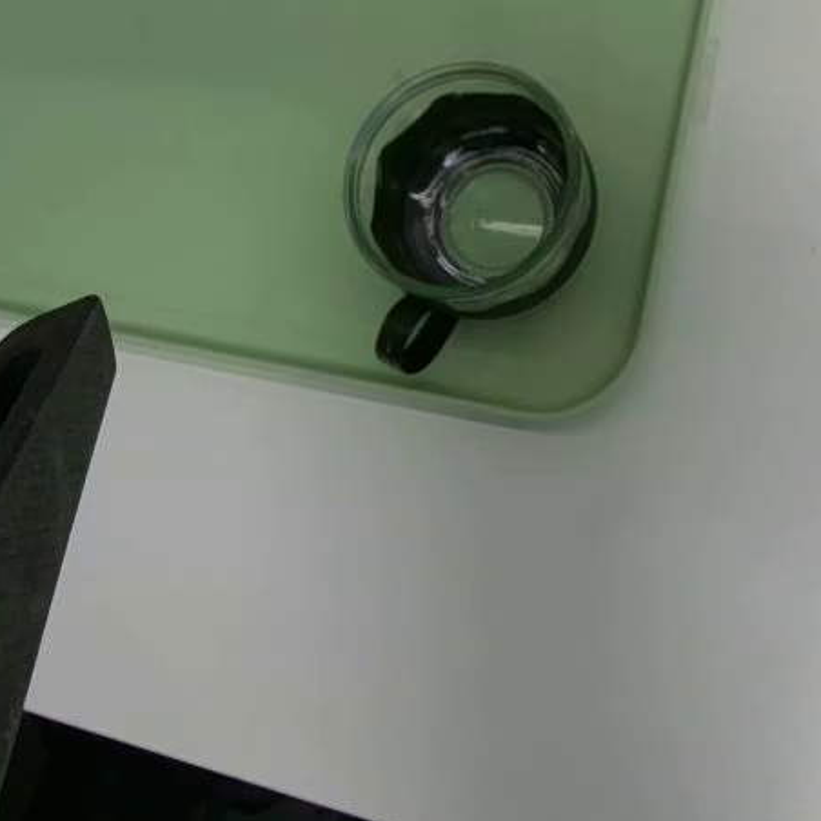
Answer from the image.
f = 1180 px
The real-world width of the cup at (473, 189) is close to 0.078 m.
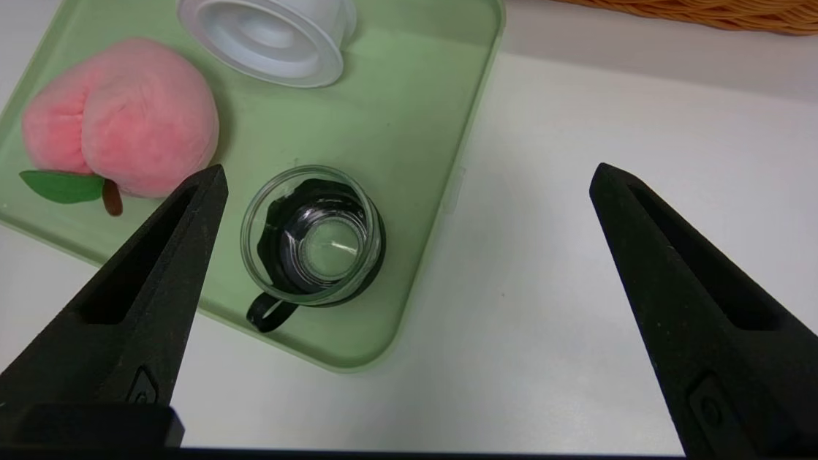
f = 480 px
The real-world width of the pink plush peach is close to 0.107 m.
